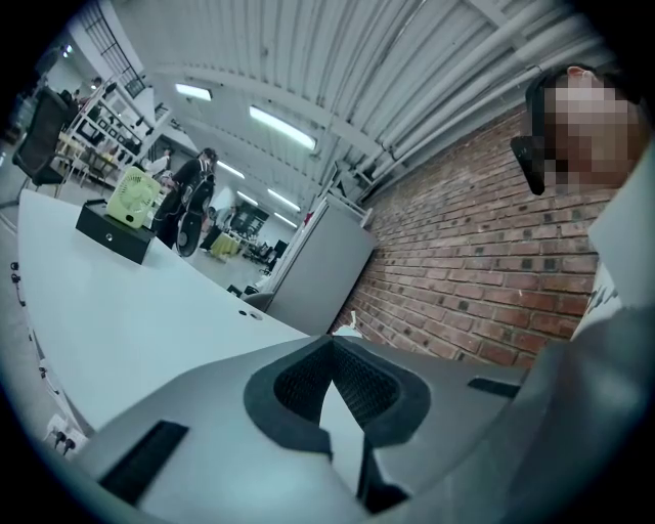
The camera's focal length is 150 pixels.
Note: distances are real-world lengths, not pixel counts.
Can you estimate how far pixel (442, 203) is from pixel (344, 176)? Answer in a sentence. A straight line from pixel (344, 176) to pixel (442, 203) would be 1.84m long.
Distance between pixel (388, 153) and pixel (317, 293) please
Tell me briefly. The straight-line distance between pixel (388, 153) and pixel (317, 293) is 1.69m.
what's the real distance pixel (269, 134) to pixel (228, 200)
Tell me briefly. Measured in 3D, the distance from pixel (269, 134) to pixel (228, 200) is 2.43m.
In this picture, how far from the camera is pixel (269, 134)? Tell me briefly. The distance between the lens and pixel (269, 134) is 2.52m.
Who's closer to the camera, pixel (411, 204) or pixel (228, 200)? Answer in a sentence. Of pixel (411, 204) and pixel (228, 200), nearest the camera position is pixel (411, 204).
